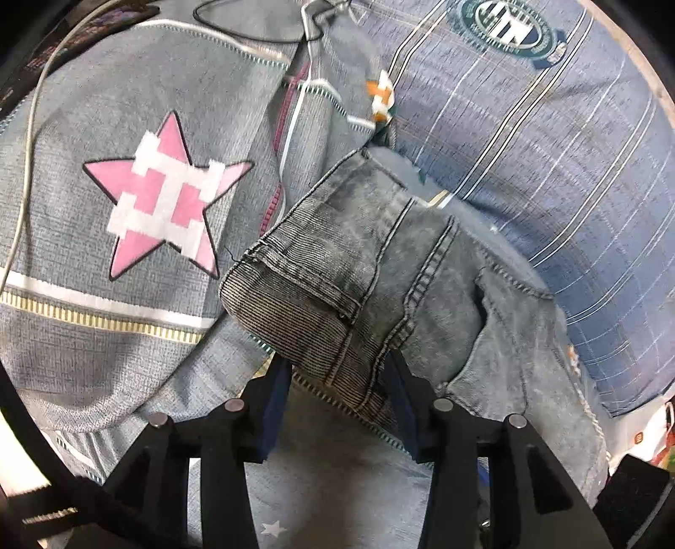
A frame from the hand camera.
**Where along the depth axis is the spot at (556, 282), counting from the camera? Answer in a sentence.**
The spot at (556, 282) is at a depth of 30.8 centimeters.

**Please report the distance between the lens and the spot at (222, 269). Answer in a sentence.**
The range from the camera to the spot at (222, 269) is 14.3 centimeters.

**depth from camera for the spot at (271, 222)
Answer in a sentence.**
From the viewpoint of this photo, the spot at (271, 222) is 16.2 centimeters away.

**Camera-to-spot at (343, 429) range? Answer in a sentence.**
The camera depth at the spot at (343, 429) is 15.6 centimeters.

